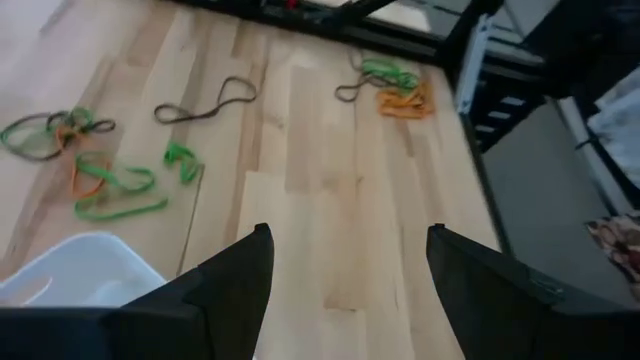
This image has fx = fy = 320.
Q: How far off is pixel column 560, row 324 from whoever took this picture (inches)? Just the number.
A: 2.1
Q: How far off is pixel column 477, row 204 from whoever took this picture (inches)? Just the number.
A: 17.0
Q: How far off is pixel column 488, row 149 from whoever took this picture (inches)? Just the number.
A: 29.8
